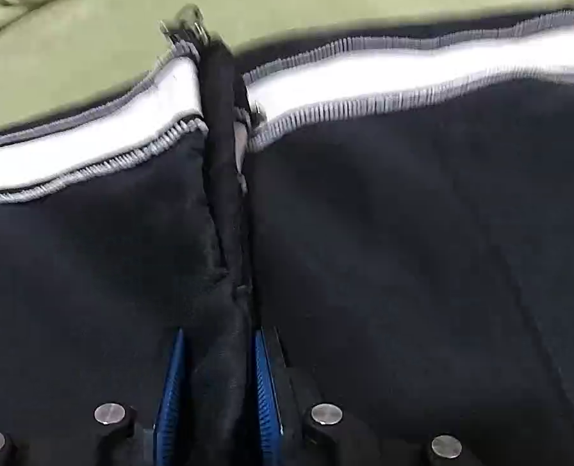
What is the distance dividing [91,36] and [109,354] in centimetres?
36.7

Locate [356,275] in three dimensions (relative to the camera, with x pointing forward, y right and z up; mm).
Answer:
(120, 22, -13)

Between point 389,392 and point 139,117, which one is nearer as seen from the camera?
point 389,392

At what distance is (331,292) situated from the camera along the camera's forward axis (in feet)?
0.387

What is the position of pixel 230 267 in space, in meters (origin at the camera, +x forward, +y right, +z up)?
(0.124, -0.018, -0.011)

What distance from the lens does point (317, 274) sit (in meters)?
0.122

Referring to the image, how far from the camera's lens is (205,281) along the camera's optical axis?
0.403 feet

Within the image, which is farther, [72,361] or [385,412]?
[72,361]

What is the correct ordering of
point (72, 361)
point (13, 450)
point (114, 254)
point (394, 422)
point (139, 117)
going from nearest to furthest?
point (13, 450) < point (394, 422) < point (72, 361) < point (114, 254) < point (139, 117)

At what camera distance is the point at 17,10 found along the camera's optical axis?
1.821ft

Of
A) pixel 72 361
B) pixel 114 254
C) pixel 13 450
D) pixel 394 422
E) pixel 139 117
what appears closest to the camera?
pixel 13 450

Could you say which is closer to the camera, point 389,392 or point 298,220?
point 389,392

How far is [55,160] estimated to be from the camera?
166 millimetres

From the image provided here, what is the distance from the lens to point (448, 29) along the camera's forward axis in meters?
0.175

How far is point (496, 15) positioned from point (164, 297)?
0.220m

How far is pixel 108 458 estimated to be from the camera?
6.0cm

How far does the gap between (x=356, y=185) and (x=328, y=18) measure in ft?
0.585

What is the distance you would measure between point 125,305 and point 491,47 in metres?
0.203

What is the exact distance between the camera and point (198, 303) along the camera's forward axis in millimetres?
120

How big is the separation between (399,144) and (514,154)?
1.84 inches

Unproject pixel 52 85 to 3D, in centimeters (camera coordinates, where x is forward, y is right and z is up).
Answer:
(29.1, -20.4, 13.6)

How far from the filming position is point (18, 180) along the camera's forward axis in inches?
6.57

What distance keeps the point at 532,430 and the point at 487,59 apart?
15.8 cm
